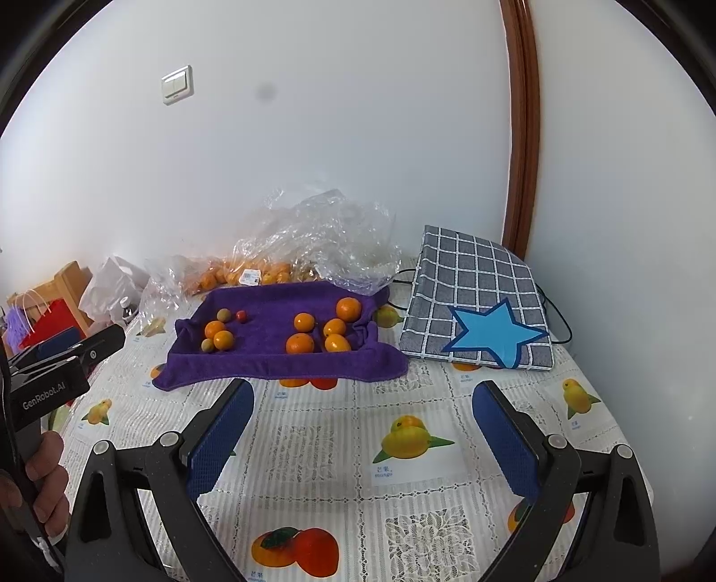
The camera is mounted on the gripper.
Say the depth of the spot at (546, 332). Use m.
0.362
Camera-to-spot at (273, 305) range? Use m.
0.519
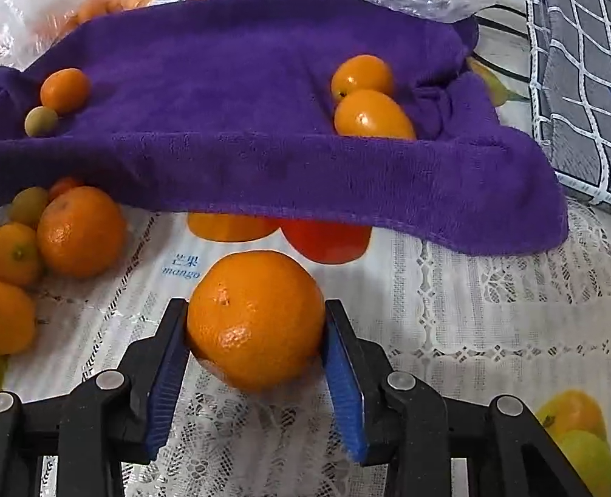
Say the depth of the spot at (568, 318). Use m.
0.123
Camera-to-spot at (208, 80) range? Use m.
0.231
